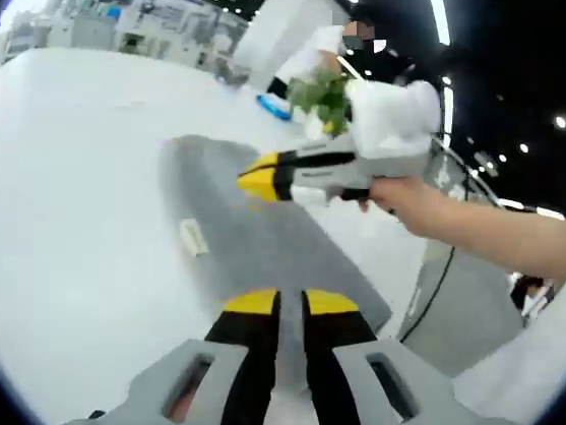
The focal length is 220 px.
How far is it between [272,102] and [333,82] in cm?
27.5

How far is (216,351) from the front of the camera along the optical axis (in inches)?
2.25

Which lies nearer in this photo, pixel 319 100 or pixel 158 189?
pixel 158 189

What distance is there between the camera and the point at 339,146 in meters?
0.207

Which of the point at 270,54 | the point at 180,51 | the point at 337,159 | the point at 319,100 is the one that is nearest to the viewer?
the point at 337,159

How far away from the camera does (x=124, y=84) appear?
0.357m

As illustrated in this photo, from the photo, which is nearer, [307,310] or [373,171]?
[307,310]

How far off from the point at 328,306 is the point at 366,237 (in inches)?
14.41

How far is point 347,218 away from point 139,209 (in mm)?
379

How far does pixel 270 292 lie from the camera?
0.358 ft

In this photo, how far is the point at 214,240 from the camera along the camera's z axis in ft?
0.718

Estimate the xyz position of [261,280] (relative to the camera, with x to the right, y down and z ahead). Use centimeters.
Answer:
(-2.2, 6.9, 21.4)

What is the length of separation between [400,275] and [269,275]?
12.13 inches

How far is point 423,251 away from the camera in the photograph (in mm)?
577

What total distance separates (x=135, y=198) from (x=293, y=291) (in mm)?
198

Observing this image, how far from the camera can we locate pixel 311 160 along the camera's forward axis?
21.4 centimetres

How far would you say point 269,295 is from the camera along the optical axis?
0.105 meters

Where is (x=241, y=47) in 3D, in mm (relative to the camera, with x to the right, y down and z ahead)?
(-734, -2812, 2865)

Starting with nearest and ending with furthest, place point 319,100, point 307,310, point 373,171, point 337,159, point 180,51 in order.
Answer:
point 307,310 < point 373,171 < point 337,159 < point 319,100 < point 180,51

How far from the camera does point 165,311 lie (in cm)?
13.9

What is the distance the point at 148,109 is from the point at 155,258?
1.119 ft

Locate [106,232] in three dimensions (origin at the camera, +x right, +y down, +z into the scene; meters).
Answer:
(-0.162, 0.021, 0.149)

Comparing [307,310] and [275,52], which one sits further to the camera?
[275,52]
